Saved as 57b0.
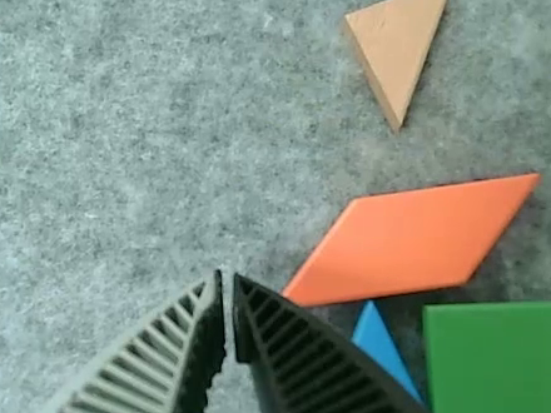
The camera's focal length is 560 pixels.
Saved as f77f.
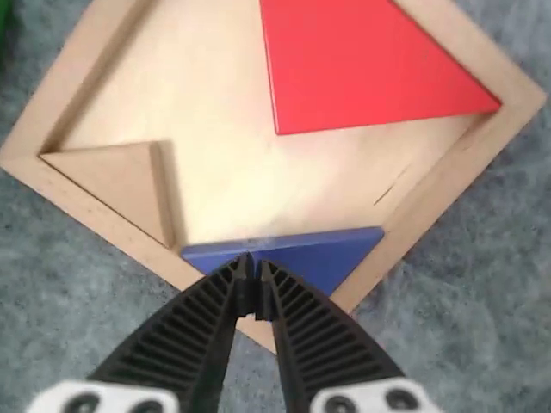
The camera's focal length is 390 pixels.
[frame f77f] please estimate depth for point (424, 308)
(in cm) 14.6
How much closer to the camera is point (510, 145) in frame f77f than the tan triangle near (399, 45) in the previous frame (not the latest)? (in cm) 2.7
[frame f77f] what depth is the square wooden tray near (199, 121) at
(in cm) 12.7
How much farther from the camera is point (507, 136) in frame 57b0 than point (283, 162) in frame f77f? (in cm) 2.2
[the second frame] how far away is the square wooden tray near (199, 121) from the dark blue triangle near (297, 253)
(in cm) 5.5
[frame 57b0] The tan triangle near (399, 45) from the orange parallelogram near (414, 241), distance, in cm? 5.8
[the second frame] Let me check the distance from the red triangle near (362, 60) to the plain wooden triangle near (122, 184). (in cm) 8.5
